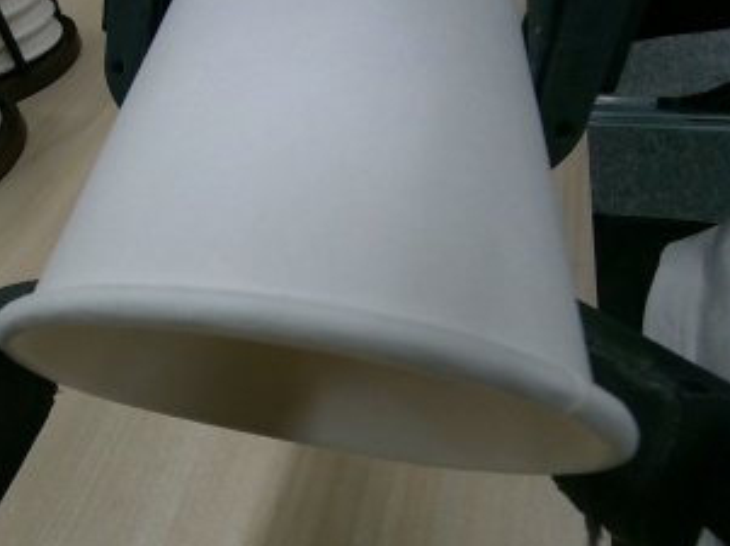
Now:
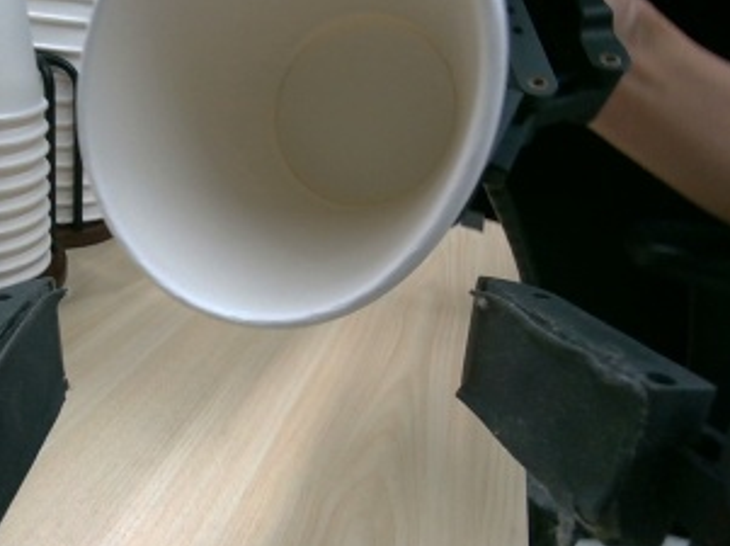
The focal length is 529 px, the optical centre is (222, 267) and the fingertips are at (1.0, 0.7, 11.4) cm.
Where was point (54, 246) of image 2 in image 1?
[0, 102]
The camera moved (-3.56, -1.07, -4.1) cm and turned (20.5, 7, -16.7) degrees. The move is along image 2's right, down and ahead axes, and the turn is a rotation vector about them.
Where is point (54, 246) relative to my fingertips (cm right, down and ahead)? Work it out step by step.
Match in image 1: (0, 102)
Lens distortion: small
Corrected for the turn = (0, 102) rotated by (-20.5, -7, 16.7) degrees = (-32, 226)
Shift in x = -32 - 54 = -86 px
Pixels from centre = -32 - 222 = -254 px
Depth = (focal length * move right - pixels from centre * move ahead) / shift = (529 * (-3.56) - (-254) * (-4.1)) / (-86) = (-1883.24 - 1041.4) / (-86) = -2924.64 / (-86) = 34.0 cm
Right of the camera = (x - centre x) * depth / focal length = (54 - 222) * 34.0 / 529 = -10.8 cm
Down from the camera = (y - centre y) * depth / focal length = (246 - 267) * 34.0 / 529 = -1.3 cm
Offset = (right, down, depth) - fingertips = (-10.8, -1.3, 34.0) - (1.0, 0.7, 11.4) = (-11.8, -2.0, 22.6) cm
Is that point where the fingertips would close? no
